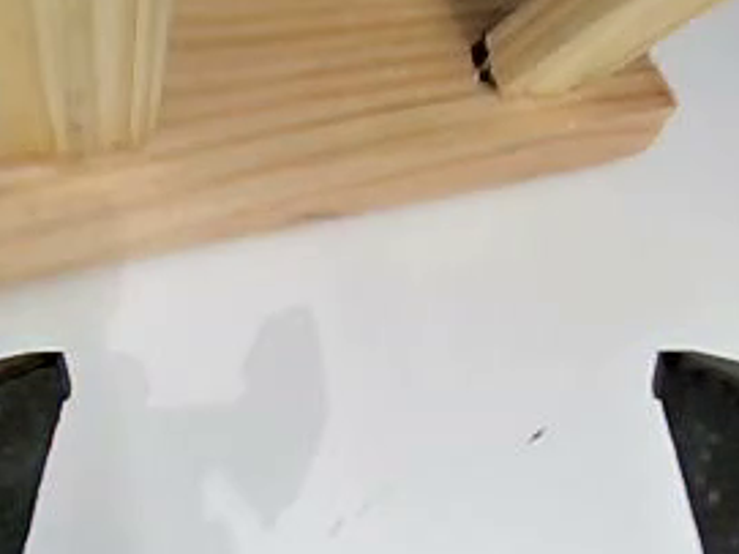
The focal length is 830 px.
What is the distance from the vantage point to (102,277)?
0.199m

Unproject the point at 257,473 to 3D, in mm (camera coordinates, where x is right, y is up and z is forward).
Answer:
(-26, -46, 192)

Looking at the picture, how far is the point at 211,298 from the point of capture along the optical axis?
0.679 feet

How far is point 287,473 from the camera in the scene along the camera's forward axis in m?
0.195

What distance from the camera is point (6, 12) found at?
0.139 m

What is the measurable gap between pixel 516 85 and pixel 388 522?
0.409ft

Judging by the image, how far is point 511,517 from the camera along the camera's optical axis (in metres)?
0.209

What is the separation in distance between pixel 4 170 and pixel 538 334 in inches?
5.71

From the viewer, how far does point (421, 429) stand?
0.211 m

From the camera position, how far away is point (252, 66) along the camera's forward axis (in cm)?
21.1

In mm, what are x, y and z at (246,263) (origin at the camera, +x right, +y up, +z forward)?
(-32, 3, 214)

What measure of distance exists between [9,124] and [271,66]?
0.227 feet

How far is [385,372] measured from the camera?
0.215 m

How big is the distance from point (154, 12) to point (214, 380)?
3.38 inches

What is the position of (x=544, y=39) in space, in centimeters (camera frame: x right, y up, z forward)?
(4.7, 6.3, 22.5)

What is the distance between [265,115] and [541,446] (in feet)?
0.370

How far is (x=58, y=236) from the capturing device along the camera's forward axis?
18.6 centimetres
